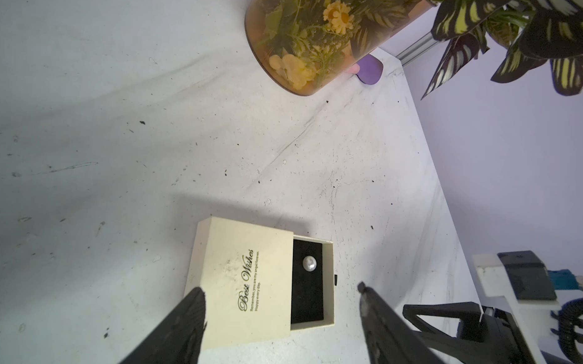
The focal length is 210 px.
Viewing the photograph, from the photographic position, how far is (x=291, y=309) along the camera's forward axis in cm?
19.4

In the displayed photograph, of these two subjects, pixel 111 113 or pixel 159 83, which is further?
pixel 159 83

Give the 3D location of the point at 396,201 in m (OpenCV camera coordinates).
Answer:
(0.203, 0.035, 0.416)

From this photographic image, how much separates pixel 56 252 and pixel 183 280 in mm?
79

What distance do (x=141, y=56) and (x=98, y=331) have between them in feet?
0.668

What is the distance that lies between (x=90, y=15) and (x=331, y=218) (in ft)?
1.010

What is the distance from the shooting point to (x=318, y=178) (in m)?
0.293

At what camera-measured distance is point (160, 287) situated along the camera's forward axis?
155mm

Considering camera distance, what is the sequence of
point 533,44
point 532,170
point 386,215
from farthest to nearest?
point 532,170 > point 386,215 > point 533,44

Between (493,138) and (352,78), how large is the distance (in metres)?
0.424

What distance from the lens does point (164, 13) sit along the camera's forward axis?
209 mm

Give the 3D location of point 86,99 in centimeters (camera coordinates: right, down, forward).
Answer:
(-15.5, -5.9, 15.3)

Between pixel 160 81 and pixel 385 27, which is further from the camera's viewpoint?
pixel 385 27

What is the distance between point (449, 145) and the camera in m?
0.613

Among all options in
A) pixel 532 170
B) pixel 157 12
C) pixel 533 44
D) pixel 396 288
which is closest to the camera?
pixel 533 44

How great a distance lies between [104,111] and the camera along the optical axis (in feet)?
0.521

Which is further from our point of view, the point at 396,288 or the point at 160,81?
the point at 396,288

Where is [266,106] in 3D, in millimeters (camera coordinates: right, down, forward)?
(-32, -89, 265)

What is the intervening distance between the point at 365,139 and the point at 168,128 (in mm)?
333

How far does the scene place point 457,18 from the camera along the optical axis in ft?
0.496

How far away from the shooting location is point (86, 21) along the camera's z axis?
165 mm

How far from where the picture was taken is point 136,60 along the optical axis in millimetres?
181

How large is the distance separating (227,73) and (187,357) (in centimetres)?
24.4
